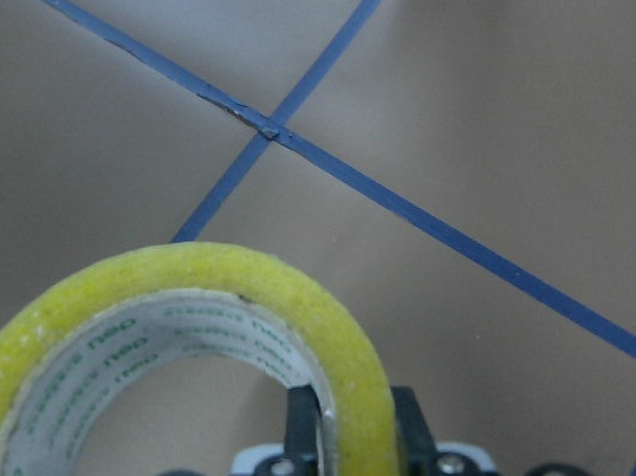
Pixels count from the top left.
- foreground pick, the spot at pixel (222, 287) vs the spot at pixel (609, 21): spot at pixel (222, 287)
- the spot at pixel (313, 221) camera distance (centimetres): 29.2
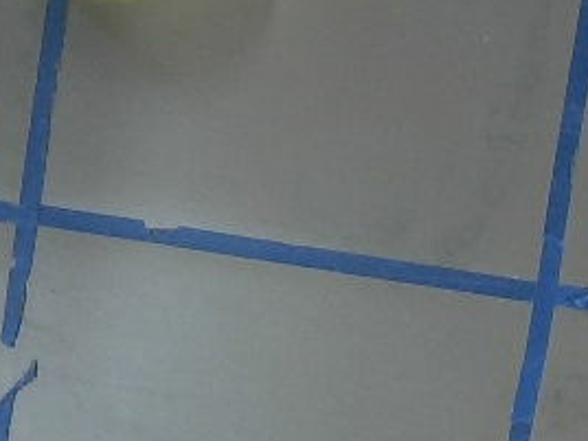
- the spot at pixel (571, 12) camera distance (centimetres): 45.8
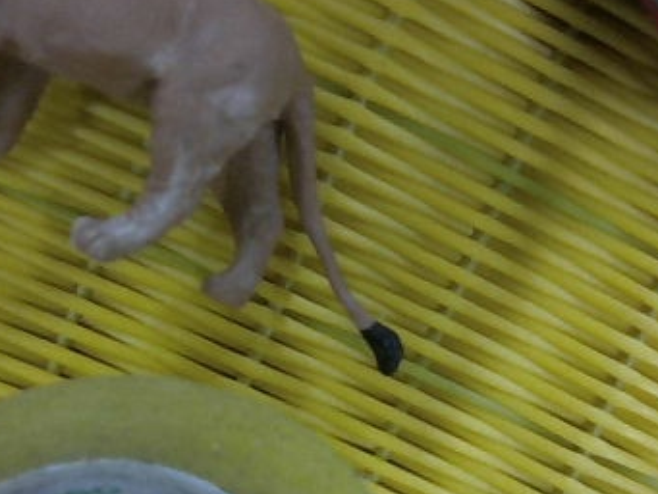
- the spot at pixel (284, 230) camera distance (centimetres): 18.3
